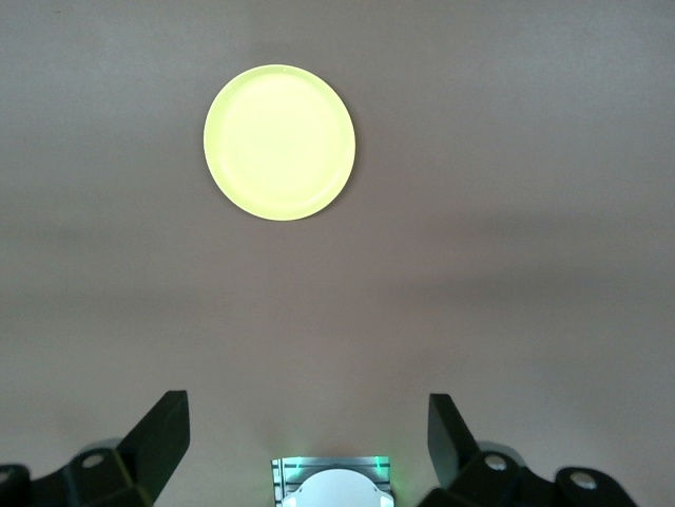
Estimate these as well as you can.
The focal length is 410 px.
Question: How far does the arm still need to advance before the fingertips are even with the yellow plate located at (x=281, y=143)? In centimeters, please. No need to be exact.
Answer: The forward distance from the fingertips along the approach axis to the yellow plate located at (x=281, y=143) is 37 centimeters.

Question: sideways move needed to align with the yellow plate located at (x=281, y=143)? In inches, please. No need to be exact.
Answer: The left/right gap between the gripper fingers and the yellow plate located at (x=281, y=143) measures 2 inches left.

